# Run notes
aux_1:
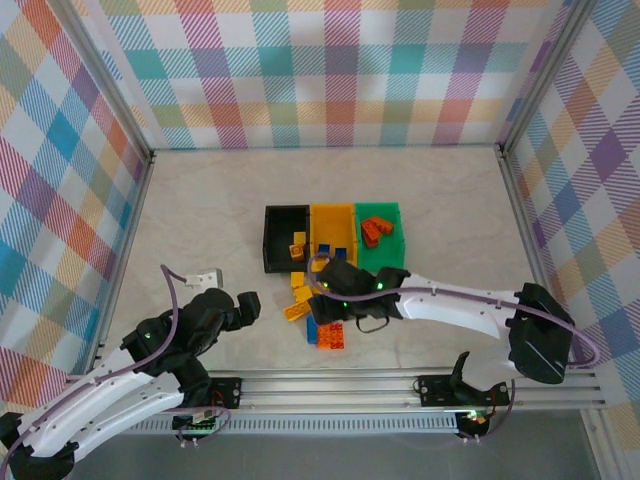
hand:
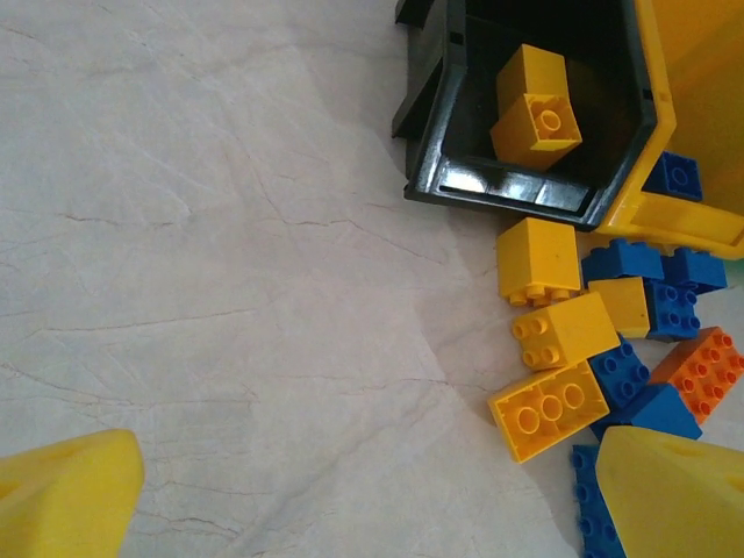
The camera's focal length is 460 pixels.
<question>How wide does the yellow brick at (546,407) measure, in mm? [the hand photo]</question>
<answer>35</answer>
